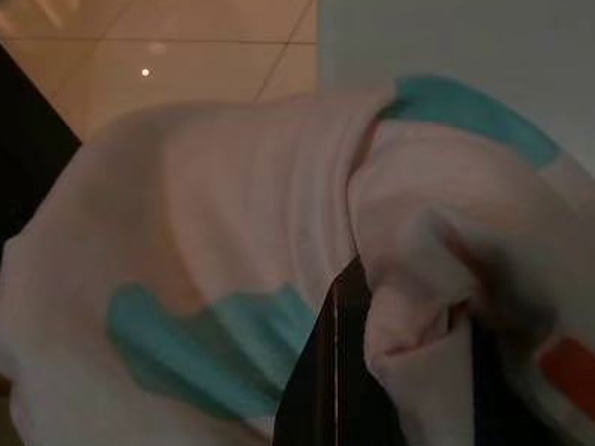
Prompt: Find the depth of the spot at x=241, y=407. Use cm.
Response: The camera is 10.7 cm from the spot at x=241, y=407.

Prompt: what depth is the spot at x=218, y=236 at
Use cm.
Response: The spot at x=218, y=236 sits about 12.5 cm away.

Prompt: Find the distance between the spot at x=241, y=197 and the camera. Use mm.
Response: Roughly 126 mm from the viewpoint.

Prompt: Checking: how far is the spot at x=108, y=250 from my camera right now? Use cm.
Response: That's 12.4 cm.

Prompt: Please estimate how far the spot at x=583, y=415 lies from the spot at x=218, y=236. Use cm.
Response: Straight line: 7.7 cm.

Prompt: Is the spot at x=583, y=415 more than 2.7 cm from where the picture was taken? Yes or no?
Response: yes

